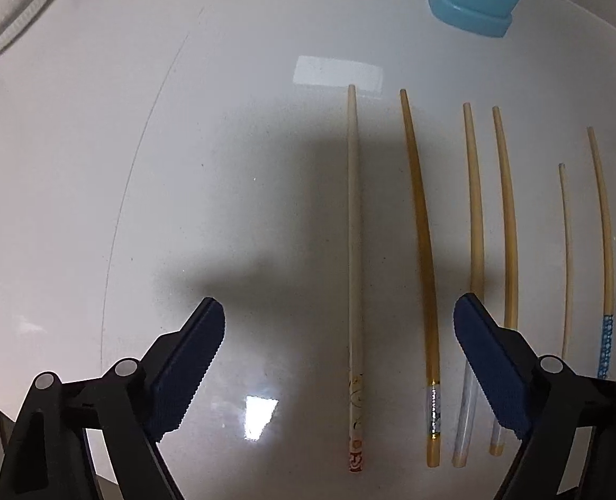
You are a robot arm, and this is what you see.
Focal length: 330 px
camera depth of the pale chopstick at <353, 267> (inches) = 6.7
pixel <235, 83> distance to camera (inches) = 7.5
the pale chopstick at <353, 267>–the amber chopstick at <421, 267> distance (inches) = 1.5
